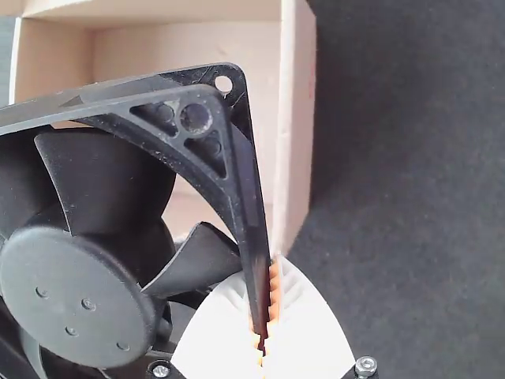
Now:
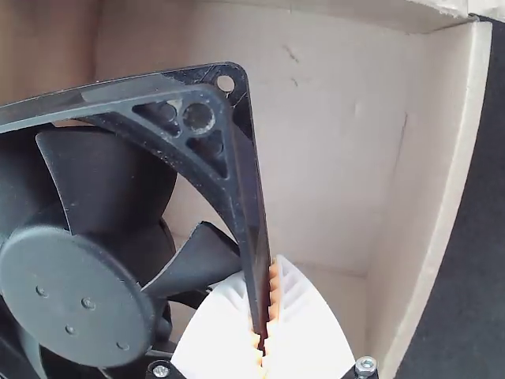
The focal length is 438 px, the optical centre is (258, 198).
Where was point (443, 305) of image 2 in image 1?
[366, 231]
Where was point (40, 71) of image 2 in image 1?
[55, 71]
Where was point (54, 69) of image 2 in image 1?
[64, 72]
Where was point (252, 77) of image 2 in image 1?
hidden
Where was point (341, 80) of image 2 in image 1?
[256, 63]
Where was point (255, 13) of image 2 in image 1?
[196, 27]
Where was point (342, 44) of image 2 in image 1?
[255, 38]
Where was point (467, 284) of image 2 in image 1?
[384, 209]
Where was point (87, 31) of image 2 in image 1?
[86, 51]
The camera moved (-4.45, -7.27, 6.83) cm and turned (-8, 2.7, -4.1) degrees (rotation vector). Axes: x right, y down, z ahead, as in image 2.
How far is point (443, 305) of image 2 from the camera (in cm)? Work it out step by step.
Same point in image 1: (366, 231)
Lens distortion: too large to triangulate
Depth: about 21.4 cm
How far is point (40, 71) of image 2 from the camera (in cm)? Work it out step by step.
Same point in image 1: (55, 71)
Lens distortion: too large to triangulate
Depth: about 15.9 cm
